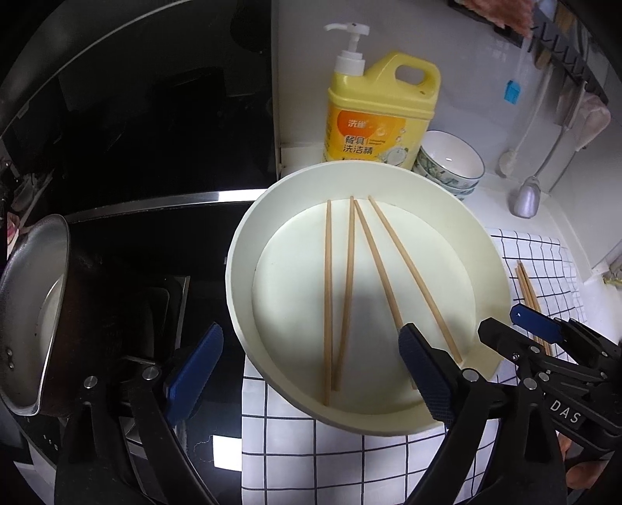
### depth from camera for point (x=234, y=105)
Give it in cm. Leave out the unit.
22.2

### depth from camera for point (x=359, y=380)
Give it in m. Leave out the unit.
0.195

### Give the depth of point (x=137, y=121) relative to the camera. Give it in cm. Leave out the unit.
20.5

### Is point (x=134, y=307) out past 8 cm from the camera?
Yes.

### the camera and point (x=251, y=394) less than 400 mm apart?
Yes.

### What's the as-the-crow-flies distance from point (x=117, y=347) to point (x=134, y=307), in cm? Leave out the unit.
5.3

